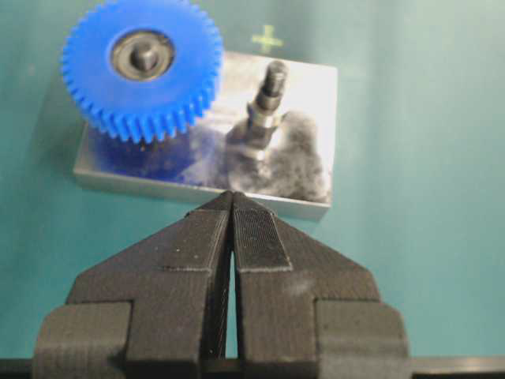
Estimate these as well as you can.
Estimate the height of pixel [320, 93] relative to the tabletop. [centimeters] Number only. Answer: 2.1
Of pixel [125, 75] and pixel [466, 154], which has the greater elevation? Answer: pixel [125, 75]
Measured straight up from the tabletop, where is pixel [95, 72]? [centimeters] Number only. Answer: 6.9
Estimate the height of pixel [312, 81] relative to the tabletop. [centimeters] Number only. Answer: 2.1
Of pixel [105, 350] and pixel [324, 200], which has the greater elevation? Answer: pixel [105, 350]
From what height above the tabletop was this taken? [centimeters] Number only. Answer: 28.1
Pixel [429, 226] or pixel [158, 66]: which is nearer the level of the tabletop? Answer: pixel [429, 226]
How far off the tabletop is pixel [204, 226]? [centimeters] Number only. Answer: 18.8
